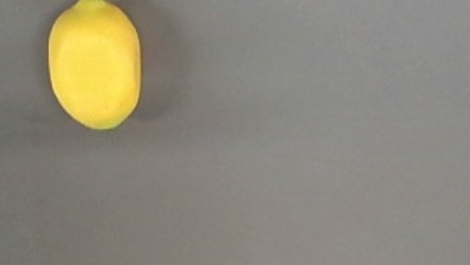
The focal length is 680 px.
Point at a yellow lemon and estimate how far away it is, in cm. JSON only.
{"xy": [91, 40], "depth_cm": 43.3}
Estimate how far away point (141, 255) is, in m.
0.530
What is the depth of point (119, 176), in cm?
51.1
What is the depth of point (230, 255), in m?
0.532
